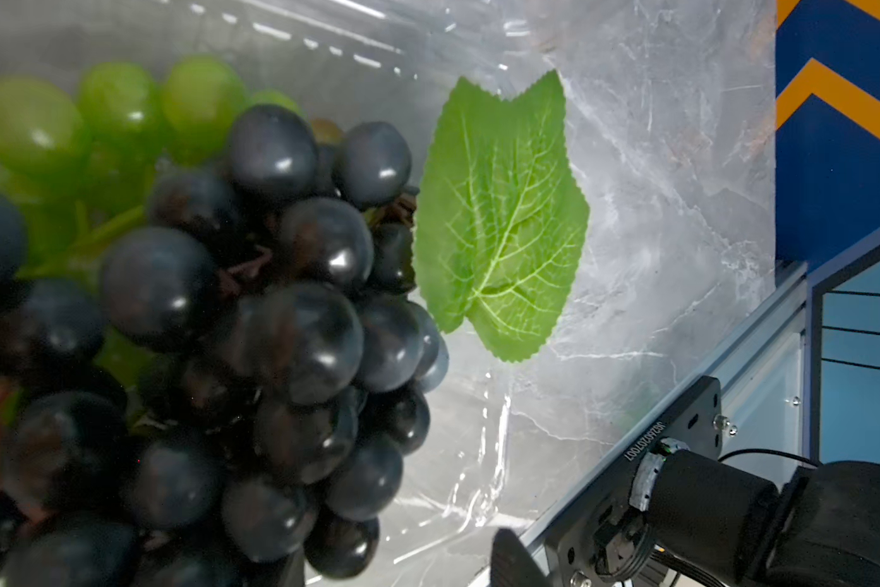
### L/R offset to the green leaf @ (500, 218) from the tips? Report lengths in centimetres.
2.6 cm to the right

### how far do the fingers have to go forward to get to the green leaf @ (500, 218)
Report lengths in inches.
1.8 in

